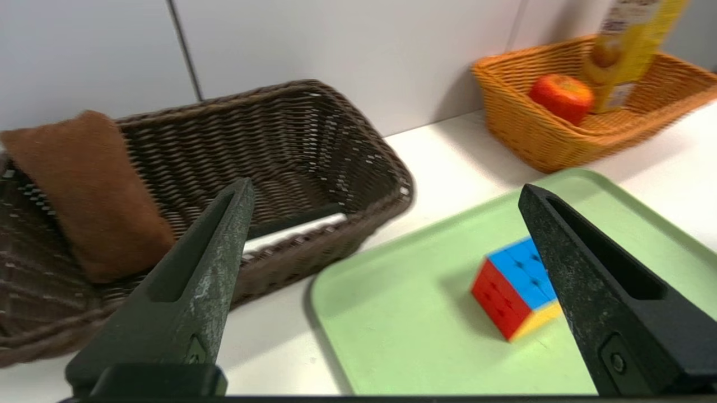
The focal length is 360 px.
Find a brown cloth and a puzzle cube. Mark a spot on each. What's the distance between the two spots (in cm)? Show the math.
Brown cloth: pixel (68, 153), depth ≈ 25.0 cm
Puzzle cube: pixel (513, 293), depth ≈ 27.3 cm
Offset across the image ≈ 33.7 cm
Depth offset = 27.3 − 25.0 = 2.3 cm
Straight-line distance = √(offset across the image² + depth offset²) = √(33.7² + 2.3²) = 33.8 cm
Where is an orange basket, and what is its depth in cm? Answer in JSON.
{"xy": [553, 144], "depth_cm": 40.4}
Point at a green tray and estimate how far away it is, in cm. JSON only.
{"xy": [419, 345], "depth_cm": 29.5}
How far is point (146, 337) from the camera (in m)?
0.065
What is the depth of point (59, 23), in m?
0.258
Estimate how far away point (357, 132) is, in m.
0.335
